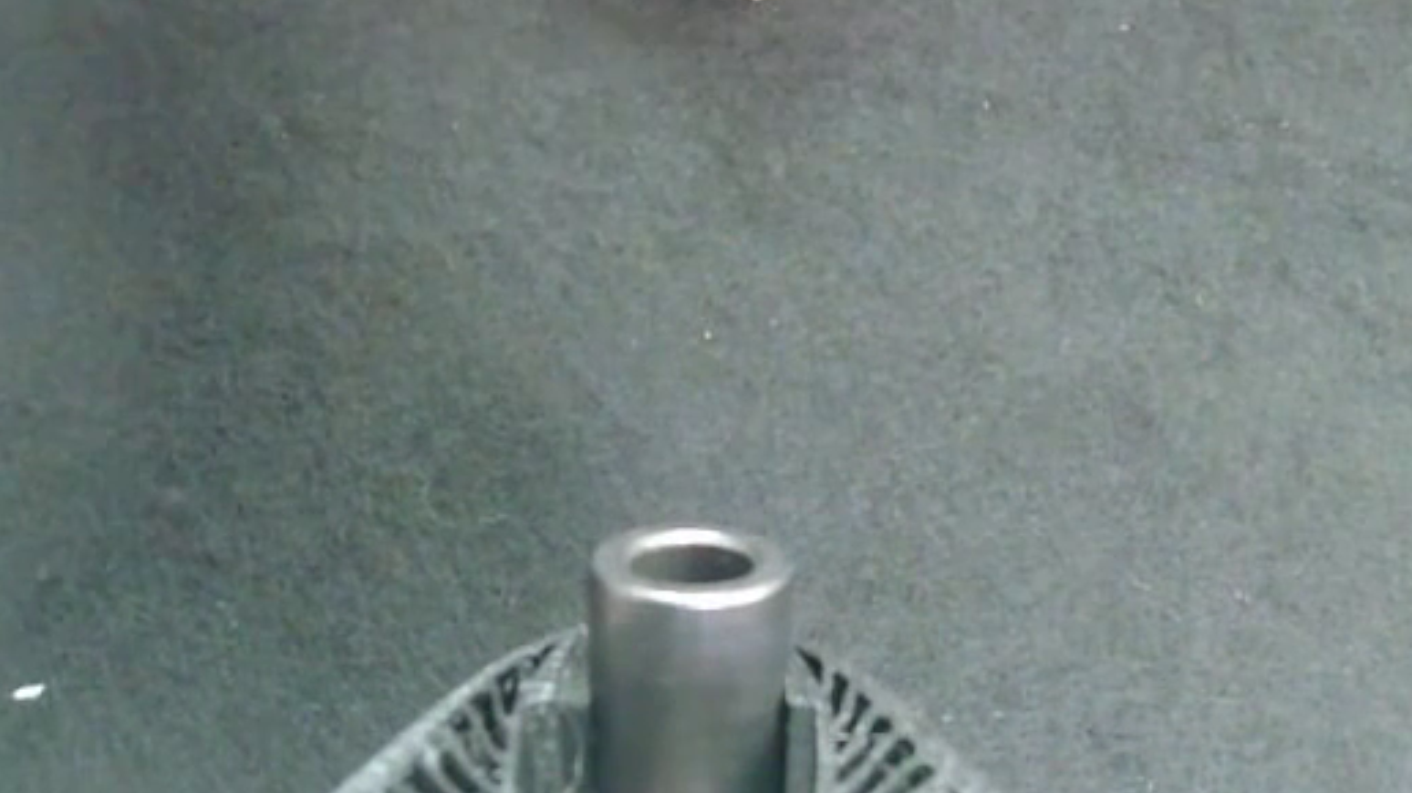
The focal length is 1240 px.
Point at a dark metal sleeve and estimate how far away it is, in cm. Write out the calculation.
Location: (685, 726)
Edge pixels: (592, 732), (783, 732)
Size in the image = 783 − 592 = 191 px
Real size ≈ 1.8 cm
Depth = focal length × real size / size in the image = 1240 × 1.8 / 191 = 11.7 cm
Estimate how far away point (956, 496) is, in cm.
19.6
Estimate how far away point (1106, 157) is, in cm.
21.4
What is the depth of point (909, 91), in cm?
21.6
